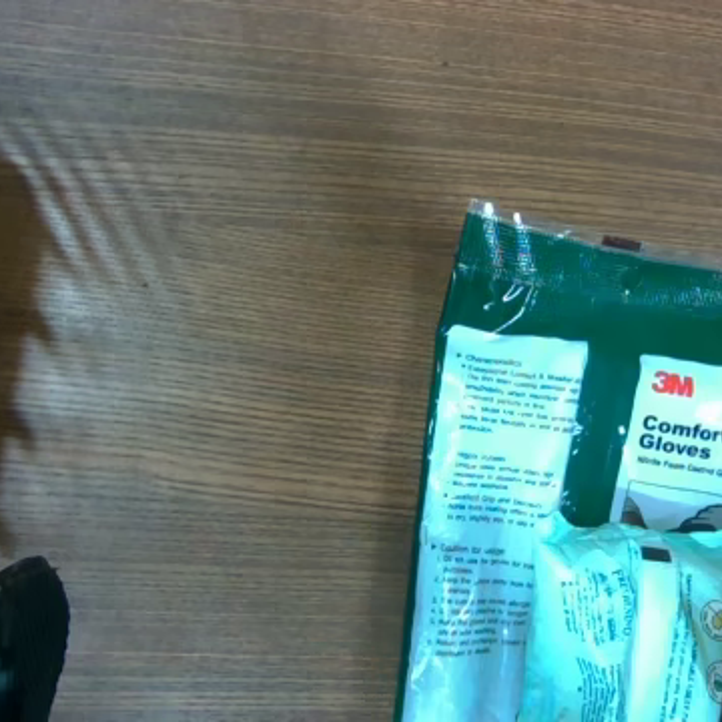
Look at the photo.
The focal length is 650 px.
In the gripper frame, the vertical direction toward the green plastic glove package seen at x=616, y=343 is down.
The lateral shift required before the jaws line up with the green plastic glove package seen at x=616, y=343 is 65 mm to the right.
